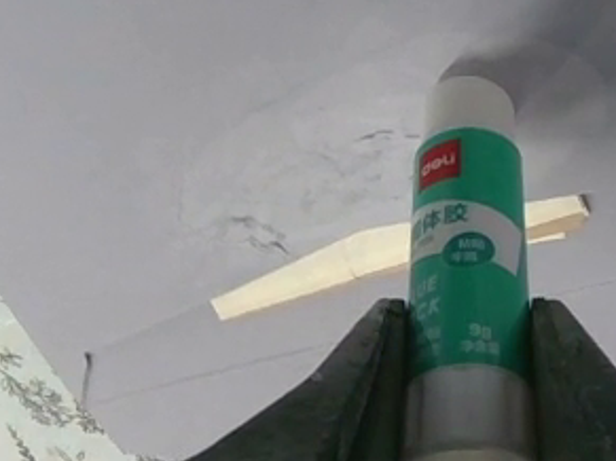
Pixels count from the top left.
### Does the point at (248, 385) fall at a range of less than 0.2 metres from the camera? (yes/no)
No.

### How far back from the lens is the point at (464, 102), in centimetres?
16.1

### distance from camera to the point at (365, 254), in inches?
8.2

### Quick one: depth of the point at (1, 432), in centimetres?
30.5

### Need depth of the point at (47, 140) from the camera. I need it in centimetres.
23.1

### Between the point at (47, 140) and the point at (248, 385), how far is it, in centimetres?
7.9

